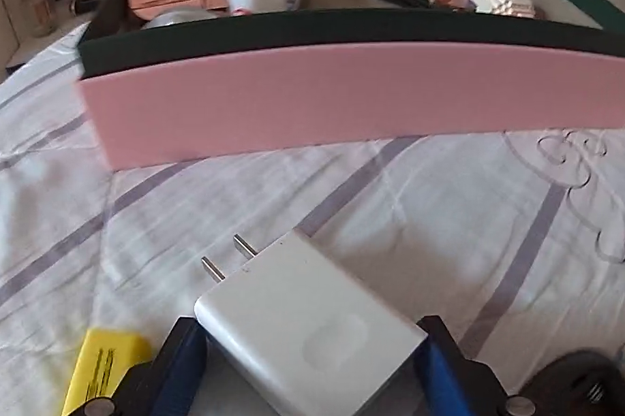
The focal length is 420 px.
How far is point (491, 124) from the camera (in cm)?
17.8
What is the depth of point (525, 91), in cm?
16.5
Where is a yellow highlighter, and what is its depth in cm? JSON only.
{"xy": [97, 369], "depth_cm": 9.9}
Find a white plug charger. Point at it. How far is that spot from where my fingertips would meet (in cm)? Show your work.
Where the fingertips would meet: pixel (304, 326), depth: about 13.1 cm
White plug charger: pixel (315, 348), depth: about 9.5 cm
Forward = object depth - fingertip depth = 9.5 - 13.1 = -3.6 cm
Right of the fingertips: about 0.3 cm
Down from the fingertips: about -0.4 cm
Distance = sqrt(forward^2 + right^2 + down^2) = sqrt((-3.6)^2 + 0.3^2 + (-0.4)^2) = 3.6 cm
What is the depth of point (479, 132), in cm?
18.1
